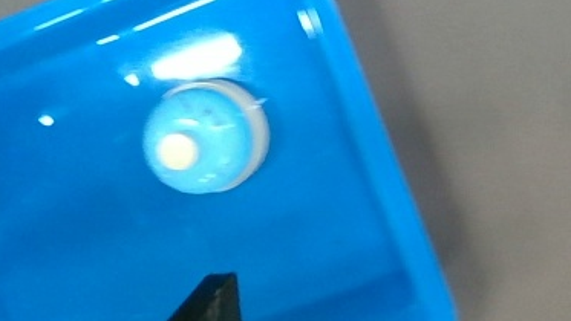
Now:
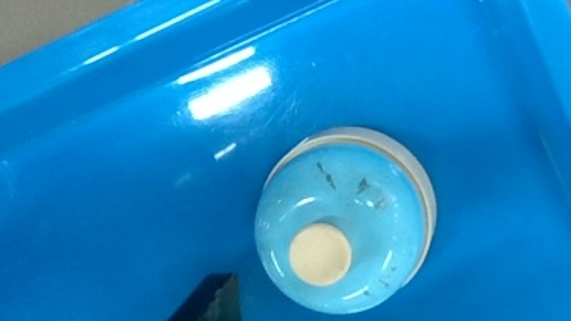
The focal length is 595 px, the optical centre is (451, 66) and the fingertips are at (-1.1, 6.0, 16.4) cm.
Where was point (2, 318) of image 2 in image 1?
out of view
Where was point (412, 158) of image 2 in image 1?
[251, 101]
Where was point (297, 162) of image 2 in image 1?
[170, 98]
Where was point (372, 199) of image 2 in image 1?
[213, 121]
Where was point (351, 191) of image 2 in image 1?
[200, 116]
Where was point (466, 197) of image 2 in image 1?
[288, 129]
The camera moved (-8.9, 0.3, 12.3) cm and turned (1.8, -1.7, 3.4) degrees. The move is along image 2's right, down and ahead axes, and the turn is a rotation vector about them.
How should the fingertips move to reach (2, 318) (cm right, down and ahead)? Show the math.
Match in image 1: out of view, so can't triangulate
Estimated depth ≈ 24.6 cm
Right of the camera ≈ -18.8 cm
Down from the camera ≈ 10.6 cm
Offset = (right, down, depth) − fingertips = (-18.8, 10.6, 24.6) − (-1.1, 6.0, 16.4) = (-17.7, 4.6, 8.2) cm
Is that point where the fingertips would close? no
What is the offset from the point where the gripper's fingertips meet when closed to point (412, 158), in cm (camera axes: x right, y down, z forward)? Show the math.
Match in image 1: (251, 101)
Lens distortion: small
Without the rotation = (251, 101) rotated by (-1.8, 1.7, -3.4) degrees = (273, 131)
Parallax in x = 273 − 412 = -139 px
Pixels from centre = 273 − 451 = -178 px
Depth = (focal length × move right − pixels from centre × move ahead) ÷ parallax = (595 × (-8.9) − (-178) × 12.3) ÷ (-139) = (-5295.5 − (-2189.4)) ÷ (-139) = -3106.1 ÷ (-139) = 22.3 cm
Right of the camera = (x − centre x) × depth ÷ focal length = (412 − 451) × 22.3 ÷ 595 = -1.5 cm
Down from the camera = (y − centre y) × depth ÷ focal length = (158 − 66) × 22.3 ÷ 595 = 3.4 cm
Offset = (right, down, depth) − fingertips = (-1.5, 3.4, 22.3) − (-1.1, 6.0, 16.4) = (-0.4, -2.6, 5.9) cm
Is that point where the fingertips would close? no
